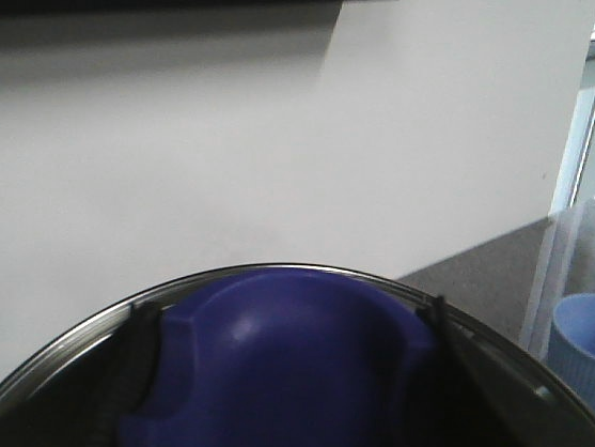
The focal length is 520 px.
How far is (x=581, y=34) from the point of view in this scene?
1.967 feet

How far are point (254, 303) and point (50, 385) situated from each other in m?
0.040

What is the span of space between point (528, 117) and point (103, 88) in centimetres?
48.1

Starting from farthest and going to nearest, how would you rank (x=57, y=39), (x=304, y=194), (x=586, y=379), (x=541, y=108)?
(x=541, y=108), (x=304, y=194), (x=586, y=379), (x=57, y=39)

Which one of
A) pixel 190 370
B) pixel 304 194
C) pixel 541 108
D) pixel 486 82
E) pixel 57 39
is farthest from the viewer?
pixel 541 108

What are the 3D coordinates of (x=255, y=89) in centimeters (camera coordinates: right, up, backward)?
(-3.2, 10.4, -40.0)

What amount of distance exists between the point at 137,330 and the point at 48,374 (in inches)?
3.75

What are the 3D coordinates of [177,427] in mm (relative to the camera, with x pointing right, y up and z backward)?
(-18, -31, -83)

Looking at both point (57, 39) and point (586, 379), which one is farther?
point (586, 379)

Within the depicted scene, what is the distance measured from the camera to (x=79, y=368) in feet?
0.256

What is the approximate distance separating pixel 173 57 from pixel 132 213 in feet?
0.385

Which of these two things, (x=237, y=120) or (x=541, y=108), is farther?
(x=541, y=108)

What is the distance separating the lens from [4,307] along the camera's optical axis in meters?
0.363

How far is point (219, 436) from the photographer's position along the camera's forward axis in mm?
89

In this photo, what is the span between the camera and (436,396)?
89mm

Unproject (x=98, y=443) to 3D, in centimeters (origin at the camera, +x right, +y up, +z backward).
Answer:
(-2.5, -2.7, -6.7)

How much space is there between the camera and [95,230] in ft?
1.234

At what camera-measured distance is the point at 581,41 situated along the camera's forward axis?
23.84 inches

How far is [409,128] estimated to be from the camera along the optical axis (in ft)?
1.677

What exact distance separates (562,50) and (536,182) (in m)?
0.168

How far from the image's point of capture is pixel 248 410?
94mm

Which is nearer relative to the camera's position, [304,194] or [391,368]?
[391,368]

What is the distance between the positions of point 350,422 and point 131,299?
0.373 ft
